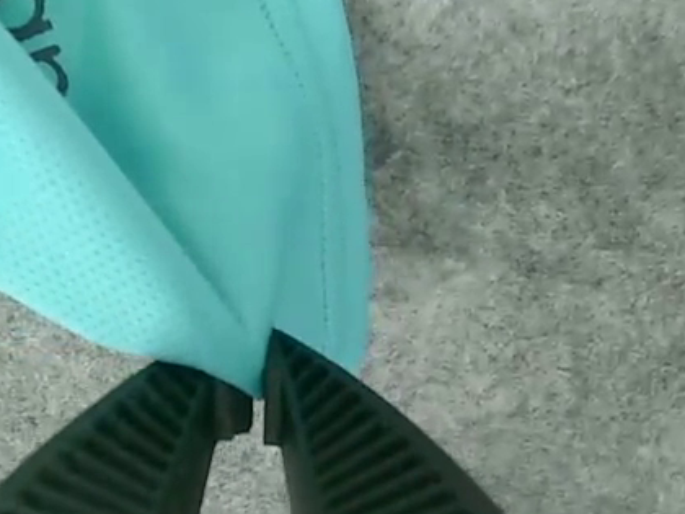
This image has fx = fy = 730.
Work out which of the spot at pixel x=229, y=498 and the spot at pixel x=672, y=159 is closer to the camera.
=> spot at pixel x=672, y=159
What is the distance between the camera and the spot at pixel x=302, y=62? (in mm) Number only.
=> 155
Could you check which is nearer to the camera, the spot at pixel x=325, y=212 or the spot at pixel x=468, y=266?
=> spot at pixel x=325, y=212
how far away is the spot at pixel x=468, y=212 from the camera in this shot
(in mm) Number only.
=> 185
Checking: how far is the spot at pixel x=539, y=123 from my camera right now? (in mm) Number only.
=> 177
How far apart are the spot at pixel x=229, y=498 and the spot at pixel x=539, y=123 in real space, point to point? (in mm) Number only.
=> 137
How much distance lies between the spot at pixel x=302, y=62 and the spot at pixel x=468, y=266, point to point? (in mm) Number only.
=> 70
